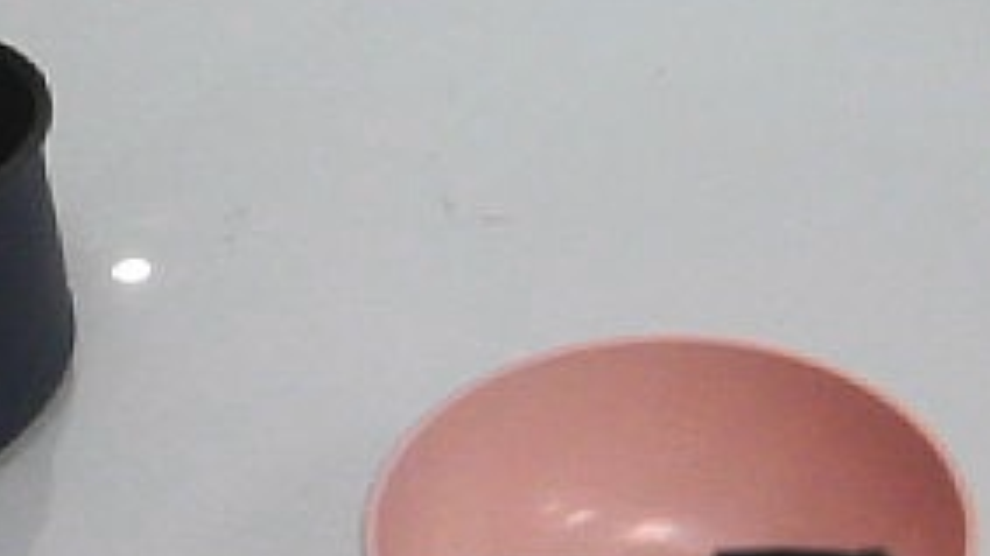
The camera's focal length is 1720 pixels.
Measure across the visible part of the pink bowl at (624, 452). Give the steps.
True size: about 13.1 cm
Opposite edges: (369, 508), (967, 508)
Apparent size = 967 - 369 = 598 px
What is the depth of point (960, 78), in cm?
70.2
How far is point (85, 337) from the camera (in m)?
0.540
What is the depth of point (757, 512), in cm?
43.1
